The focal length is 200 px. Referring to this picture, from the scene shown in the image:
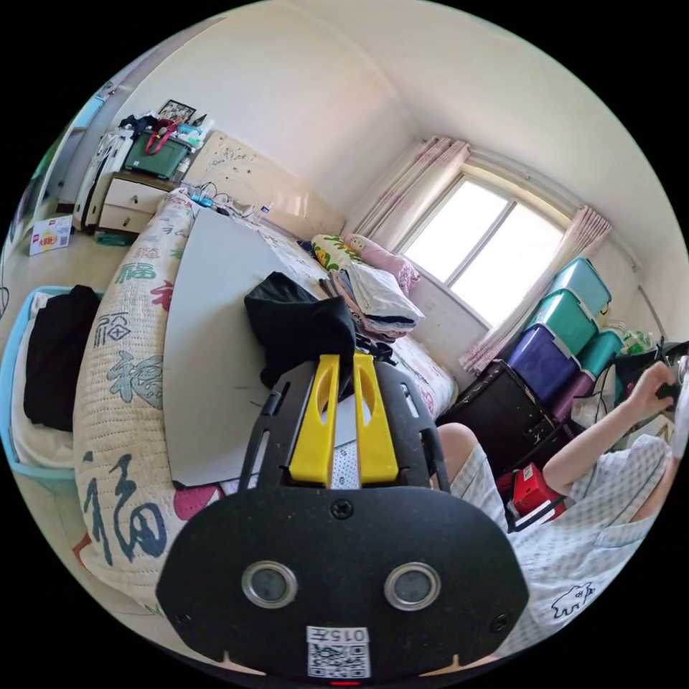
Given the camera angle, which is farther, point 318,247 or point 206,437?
point 318,247

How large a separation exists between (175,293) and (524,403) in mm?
1564

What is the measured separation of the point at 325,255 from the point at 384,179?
1.588 m

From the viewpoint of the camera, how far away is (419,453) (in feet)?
0.216

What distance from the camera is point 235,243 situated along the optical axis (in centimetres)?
70.3

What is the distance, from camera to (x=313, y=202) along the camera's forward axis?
197.2 centimetres

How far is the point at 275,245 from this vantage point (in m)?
1.231

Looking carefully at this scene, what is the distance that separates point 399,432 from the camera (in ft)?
0.244

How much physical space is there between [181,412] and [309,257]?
1.773 metres

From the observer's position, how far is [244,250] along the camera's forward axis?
0.693 metres

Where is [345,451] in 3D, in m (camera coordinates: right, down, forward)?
(-0.003, 0.145, 0.270)

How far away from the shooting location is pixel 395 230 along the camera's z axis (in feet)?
6.512

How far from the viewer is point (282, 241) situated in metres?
1.481

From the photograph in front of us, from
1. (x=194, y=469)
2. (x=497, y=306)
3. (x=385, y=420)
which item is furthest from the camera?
(x=497, y=306)

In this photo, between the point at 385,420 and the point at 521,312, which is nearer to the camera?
the point at 385,420

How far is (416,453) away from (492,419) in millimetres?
1340

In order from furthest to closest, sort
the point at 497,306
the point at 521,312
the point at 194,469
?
the point at 497,306 > the point at 521,312 > the point at 194,469

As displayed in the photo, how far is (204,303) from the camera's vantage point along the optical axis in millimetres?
304

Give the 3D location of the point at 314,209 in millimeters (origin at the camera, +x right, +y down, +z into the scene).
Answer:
(-398, -1697, 2054)

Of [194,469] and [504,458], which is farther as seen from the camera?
[504,458]

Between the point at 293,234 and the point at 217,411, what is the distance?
7.989ft

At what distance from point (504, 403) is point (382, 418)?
1335 millimetres

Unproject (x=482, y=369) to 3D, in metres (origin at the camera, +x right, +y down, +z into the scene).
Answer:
(1.066, 0.147, 1.381)
